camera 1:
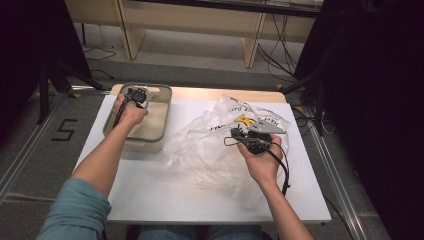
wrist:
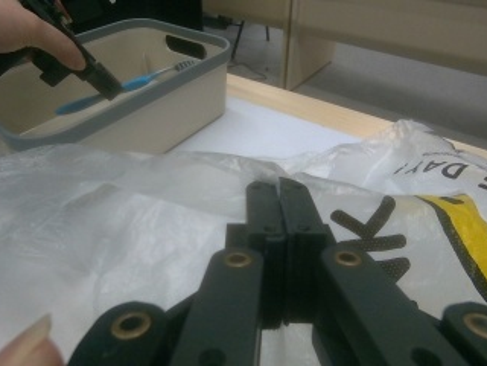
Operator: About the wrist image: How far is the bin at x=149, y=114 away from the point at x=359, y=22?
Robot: Around 1.45 m, point to point.
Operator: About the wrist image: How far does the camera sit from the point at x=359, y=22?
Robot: 1.48 m or so.
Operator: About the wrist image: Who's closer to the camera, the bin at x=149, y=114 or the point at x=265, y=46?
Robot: The bin at x=149, y=114 is the nearer one.
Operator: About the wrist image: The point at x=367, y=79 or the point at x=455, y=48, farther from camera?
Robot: I'd go with the point at x=367, y=79.
